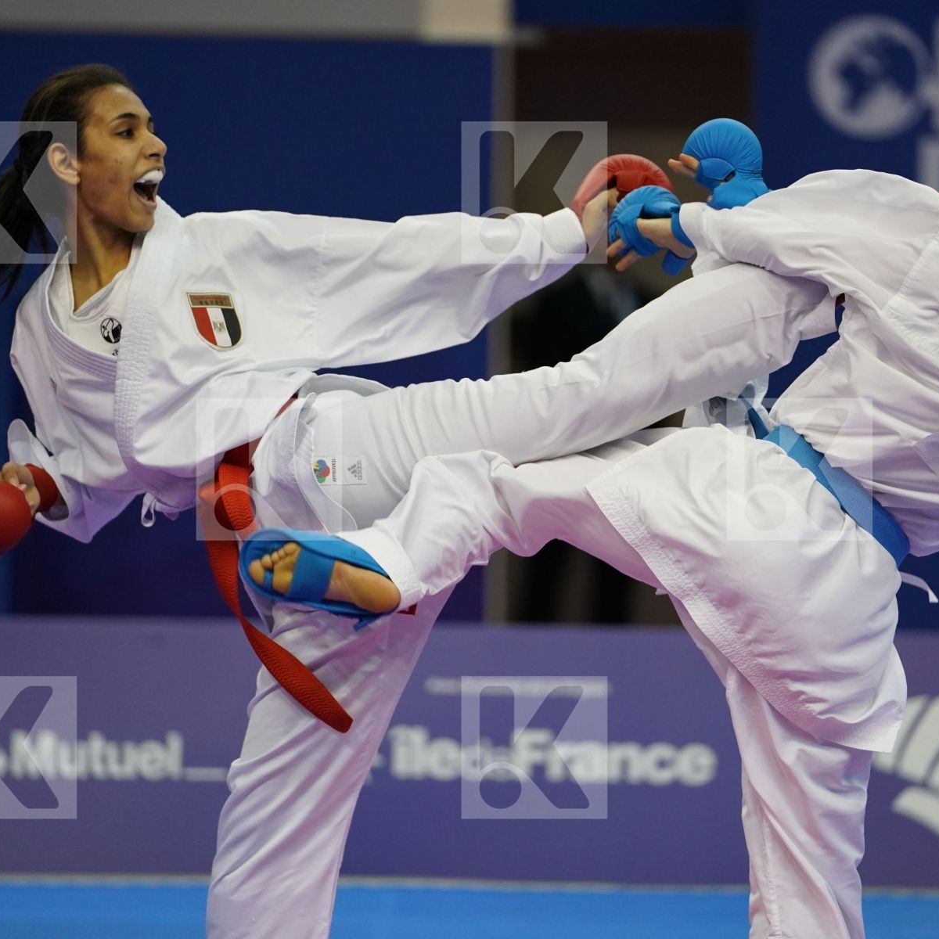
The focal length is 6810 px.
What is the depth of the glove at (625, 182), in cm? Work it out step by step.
Edge pixels: (569, 206), (667, 176)
True size ~ 14.5 cm
Apparent size = sqrt((667 - 569)**2 + (206 - 176)**2) = 102 px
Depth = focal length * true size / apparent size = 6810 * 14.5 / 102 = 968.1 cm
